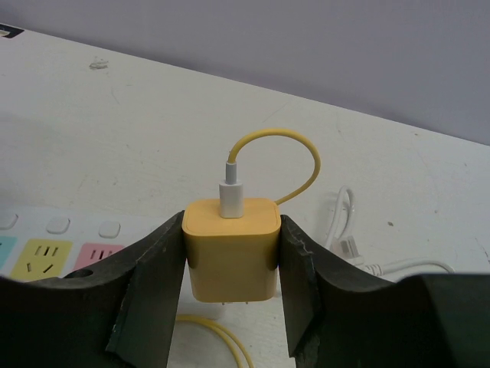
1. Which one's nearer, the white power strip at <38, 229> or the square yellow plastic plug at <232, 252>?
A) the square yellow plastic plug
B) the white power strip
A
2. Could you tell me whether the square yellow plastic plug at <232, 252> would fit into a gap 3.6 inches wide?
A) No
B) Yes
B
